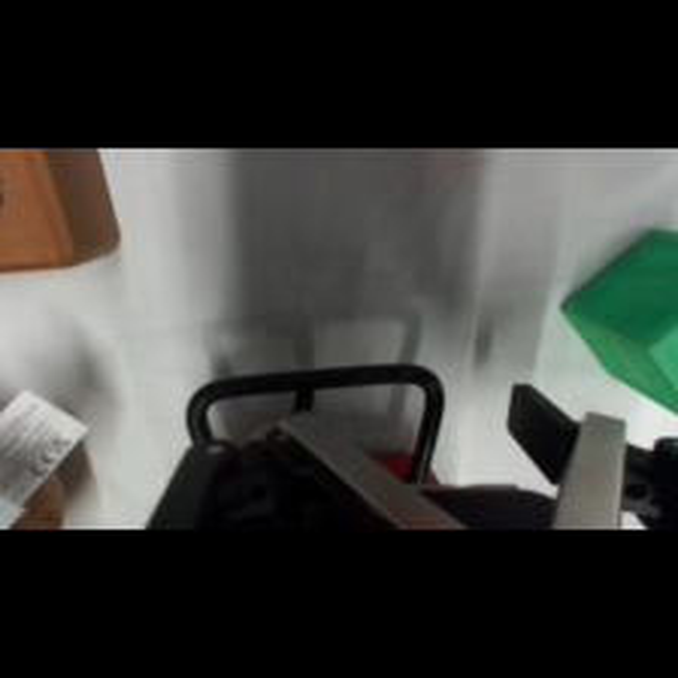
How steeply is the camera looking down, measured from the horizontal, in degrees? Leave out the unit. 70
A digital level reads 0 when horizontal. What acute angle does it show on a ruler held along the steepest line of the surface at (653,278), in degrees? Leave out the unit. 85
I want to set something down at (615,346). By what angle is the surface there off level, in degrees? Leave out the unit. 89
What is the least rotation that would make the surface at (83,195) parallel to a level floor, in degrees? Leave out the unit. 90
